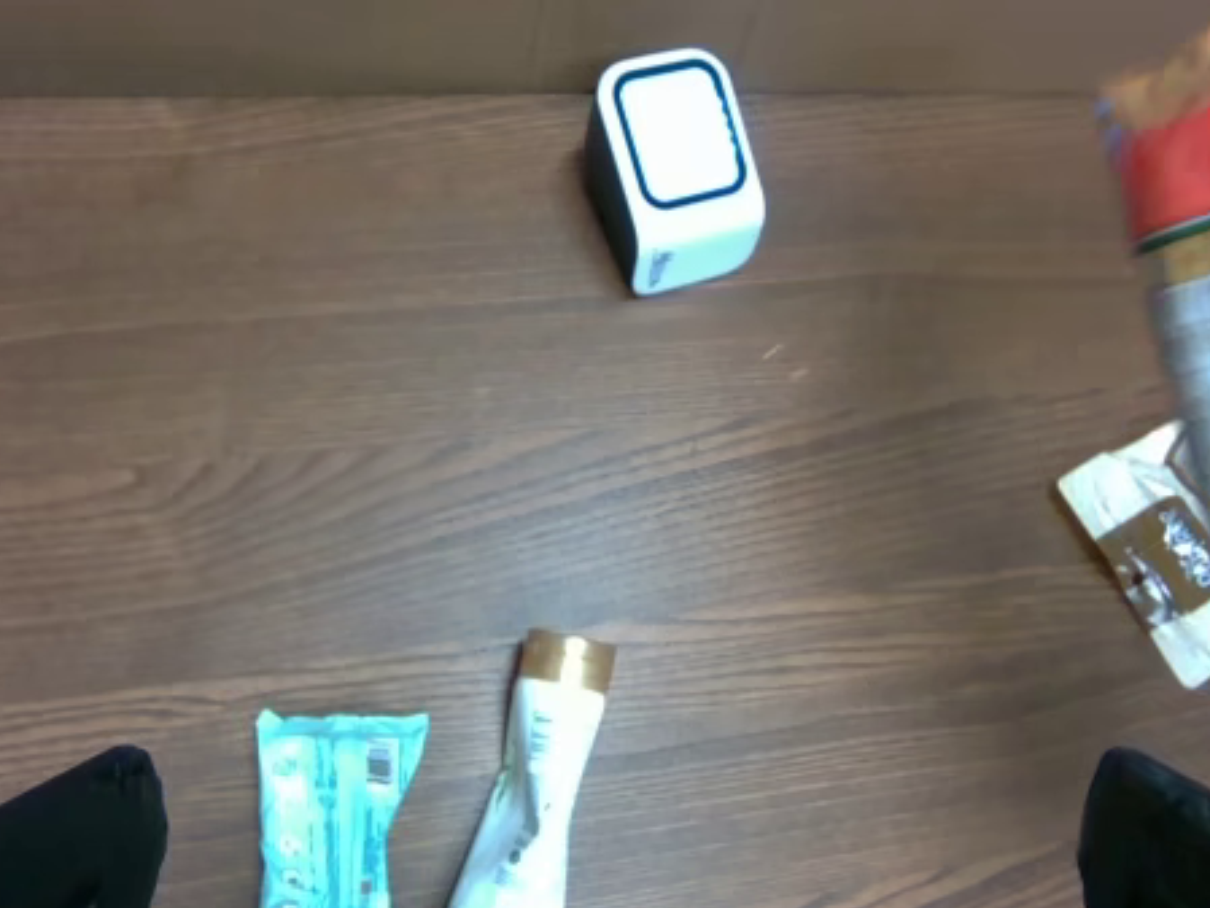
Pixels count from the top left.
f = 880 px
What vertical direction in the picture is the white cube-shaped scanner near (x=672, y=176) from the packet near (x=569, y=661), up or down?
up

Is the width of the white cube-shaped scanner near (x=672, y=176) small enough for fingers that open to 20 cm?
yes

Versus the package near (x=338, y=763), is the packet near (x=569, y=661) further right or further left in the image?
right

Considering the location of the package near (x=338, y=763), what displacement along the camera's left/right, up/down and forward/back would the white cube-shaped scanner near (x=672, y=176) need to reach it?
17.5 cm left, 32.8 cm down, 9.0 cm back

